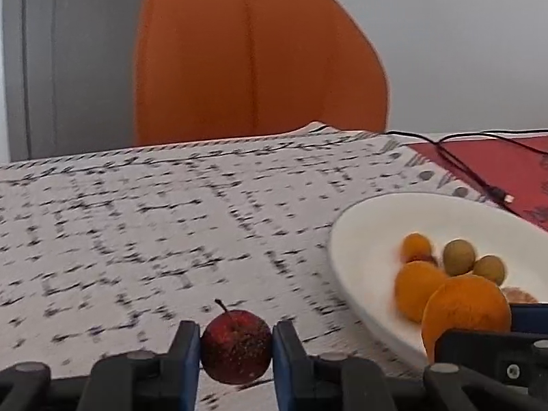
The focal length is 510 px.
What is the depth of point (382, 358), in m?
0.277
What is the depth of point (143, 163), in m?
0.473
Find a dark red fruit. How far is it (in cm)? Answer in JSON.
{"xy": [238, 338], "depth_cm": 13.6}
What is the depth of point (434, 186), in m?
0.482
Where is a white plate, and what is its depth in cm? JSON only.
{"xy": [367, 233], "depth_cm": 34.9}
